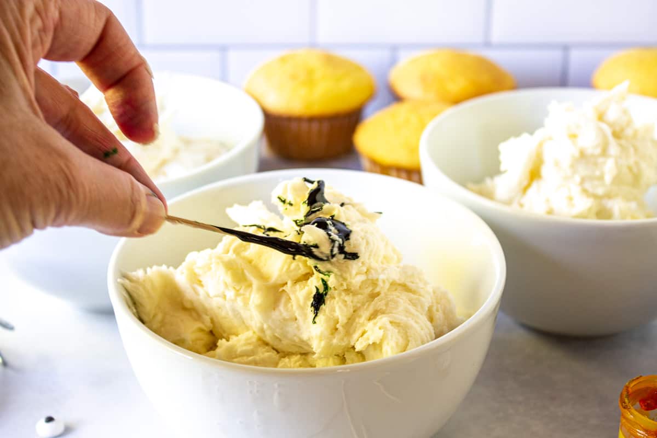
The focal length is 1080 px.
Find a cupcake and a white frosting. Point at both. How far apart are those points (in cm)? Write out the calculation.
Cupcake: pixel (310, 102), depth: about 62.8 cm
White frosting: pixel (284, 292), depth: about 41.9 cm
Offset across the image: about 9.6 cm
Depth offset = 62.8 - 41.9 = 20.9 cm
Distance = sqrt(offset across the image^2 + depth offset^2) = sqrt(9.6^2 + 20.9^2) = 23.0 cm
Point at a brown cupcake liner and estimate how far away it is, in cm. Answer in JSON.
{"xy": [311, 134], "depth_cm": 63.5}
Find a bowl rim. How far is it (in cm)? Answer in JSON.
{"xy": [321, 371], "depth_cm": 37.8}
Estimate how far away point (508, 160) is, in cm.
49.9
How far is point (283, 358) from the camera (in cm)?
41.9
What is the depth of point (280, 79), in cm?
63.8
